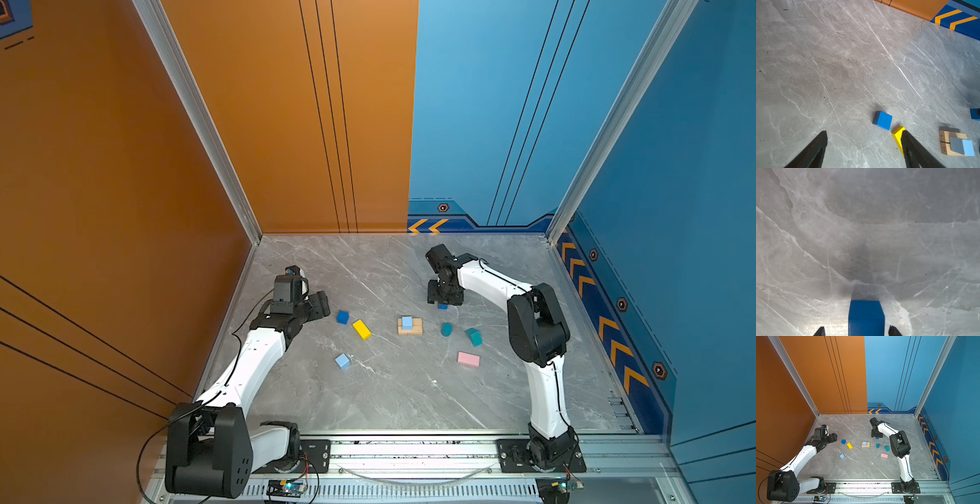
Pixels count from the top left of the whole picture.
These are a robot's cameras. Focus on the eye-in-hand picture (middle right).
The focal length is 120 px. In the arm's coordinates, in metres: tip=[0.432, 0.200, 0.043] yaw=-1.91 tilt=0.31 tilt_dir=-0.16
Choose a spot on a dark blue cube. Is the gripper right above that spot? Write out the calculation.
Dark blue cube: at (865, 327)
Going straight down, the gripper lands at: (856, 332)
Gap right in the image ≈ 0.008 m
Gap up in the image ≈ 0.005 m
Image right, in the arm's axes = (cos(yaw), sin(yaw)) = (cos(-1.91), sin(-1.91)) = (-0.333, -0.943)
Image up, in the arm's axes = (-sin(yaw), cos(yaw)) = (0.943, -0.333)
Move = gap right × image right + gap up × image up = 0.008 × (-0.333, -0.943) + 0.005 × (0.943, -0.333) = (0.002, -0.009) m
New position = tip + move = (0.432, 0.200) + (0.002, -0.009) = (0.434, 0.191) m
Distance to move = √(0.002² + (-0.009)²) = 0.009 m
Lined up (within 0.02 m)? 0.009 < 0.02, so yes
